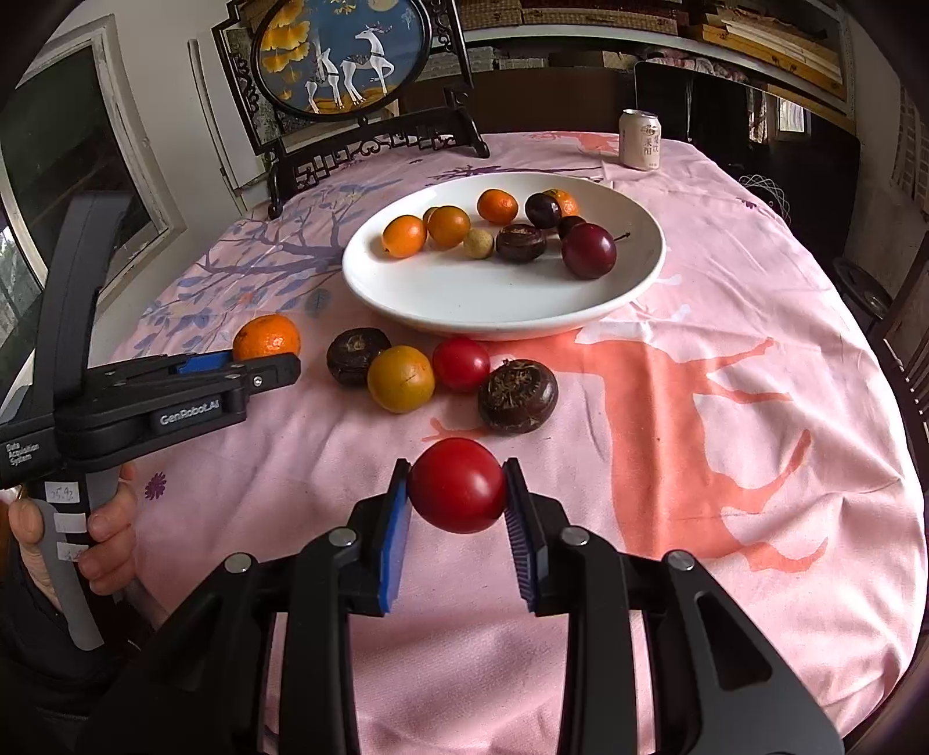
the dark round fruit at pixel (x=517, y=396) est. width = 39 mm.
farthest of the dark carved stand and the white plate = The dark carved stand.
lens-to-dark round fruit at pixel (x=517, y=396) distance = 167 mm.
